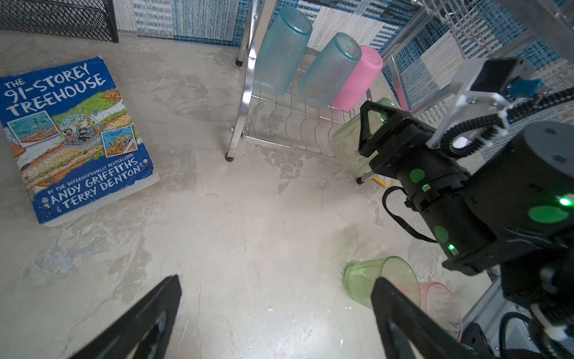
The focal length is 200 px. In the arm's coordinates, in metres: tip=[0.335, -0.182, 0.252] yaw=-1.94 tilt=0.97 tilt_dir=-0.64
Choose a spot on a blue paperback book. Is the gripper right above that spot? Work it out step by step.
Blue paperback book: pixel (74, 137)
Going straight down, the gripper lands at: (213, 282)
Error right in the picture ≈ -0.204 m
Error up in the picture ≈ 0.163 m
Picture right, in the arm's axes = (cos(yaw), sin(yaw)) = (cos(-1.94), sin(-1.94)) = (-0.361, -0.933)
Picture up, in the arm's axes = (-sin(yaw), cos(yaw)) = (0.933, -0.361)
Move = error right * picture right + error up * picture up = -0.204 * (-0.361, -0.933) + 0.163 * (0.933, -0.361) = (0.226, 0.131) m
New position = tip + move = (0.335, -0.182) + (0.226, 0.131) = (0.561, -0.051) m
Length of the move = sqrt(0.226^2 + 0.131^2) = 0.261 m
Lined up (within 0.02 m)? 0.261 >= 0.02, so no
